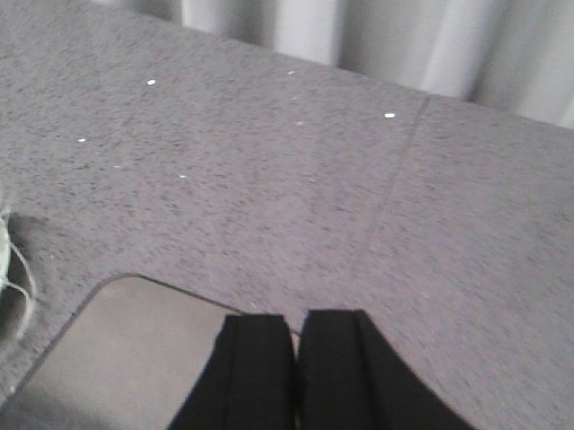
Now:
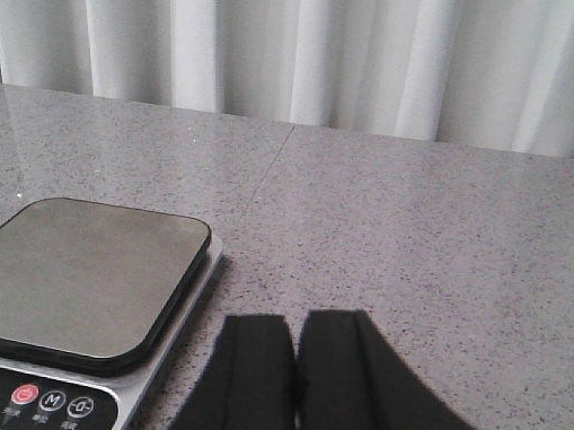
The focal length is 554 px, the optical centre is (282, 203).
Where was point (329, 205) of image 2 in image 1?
[466, 269]
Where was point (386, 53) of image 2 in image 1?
out of view
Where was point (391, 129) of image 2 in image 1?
[559, 114]
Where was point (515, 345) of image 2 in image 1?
out of view
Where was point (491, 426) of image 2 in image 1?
out of view
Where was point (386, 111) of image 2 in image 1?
[556, 90]
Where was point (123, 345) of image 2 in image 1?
out of view
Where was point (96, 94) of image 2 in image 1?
[186, 23]
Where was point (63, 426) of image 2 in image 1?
out of view
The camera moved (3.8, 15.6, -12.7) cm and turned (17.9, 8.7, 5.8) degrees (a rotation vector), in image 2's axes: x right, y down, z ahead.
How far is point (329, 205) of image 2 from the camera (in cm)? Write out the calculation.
Match in image 1: (466, 269)
Lens distortion: small
Corrected for the turn = (466, 269) rotated by (-17.9, -8.7, -5.8) degrees = (402, 435)
Disparity in y = 435 - 205 = 230 px
Pixels from centre = 435 - 203 = 232 px
Depth = (focal length * move down - pixels from centre * move ahead) / disparity = (554 * 15.6 - 232 * (-12.7)) / 230 = (8642.4 - (-2946.4)) / 230 = 11588.8 / 230 = 50.4 cm
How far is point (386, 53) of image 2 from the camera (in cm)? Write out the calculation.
Match in image 1: out of view, so can't triangulate
Depth ≈ 65.2 cm
